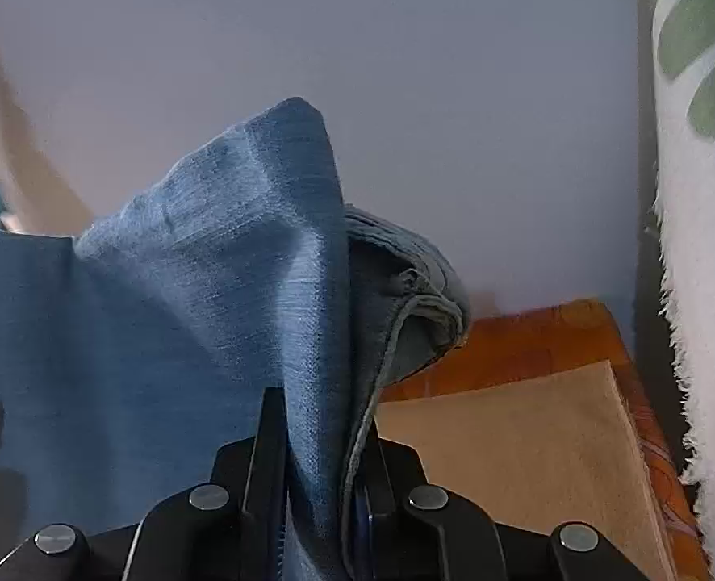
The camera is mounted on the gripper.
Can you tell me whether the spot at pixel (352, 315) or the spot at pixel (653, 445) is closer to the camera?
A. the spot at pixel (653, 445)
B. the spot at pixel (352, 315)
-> B. the spot at pixel (352, 315)
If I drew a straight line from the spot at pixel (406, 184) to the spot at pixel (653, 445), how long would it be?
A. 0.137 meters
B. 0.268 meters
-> B. 0.268 meters
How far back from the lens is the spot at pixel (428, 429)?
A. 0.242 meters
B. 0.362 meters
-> B. 0.362 meters
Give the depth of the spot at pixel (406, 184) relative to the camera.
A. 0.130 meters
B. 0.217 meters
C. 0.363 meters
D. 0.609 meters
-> C. 0.363 meters
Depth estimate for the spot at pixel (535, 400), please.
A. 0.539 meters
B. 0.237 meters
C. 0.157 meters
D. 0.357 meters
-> D. 0.357 meters
